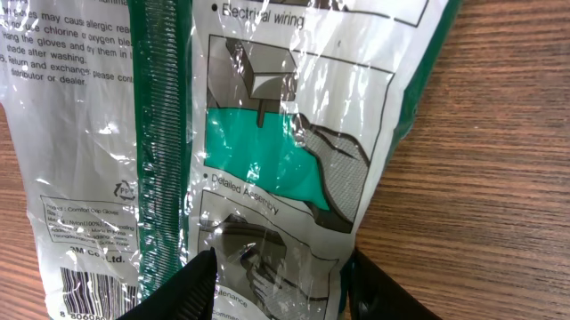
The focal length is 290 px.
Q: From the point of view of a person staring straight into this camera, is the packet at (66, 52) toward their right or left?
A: Right
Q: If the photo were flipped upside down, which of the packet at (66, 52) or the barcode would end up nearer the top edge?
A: The barcode
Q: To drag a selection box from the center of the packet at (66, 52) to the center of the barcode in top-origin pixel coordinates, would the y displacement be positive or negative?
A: Positive
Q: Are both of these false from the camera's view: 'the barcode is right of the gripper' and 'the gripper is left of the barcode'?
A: Yes
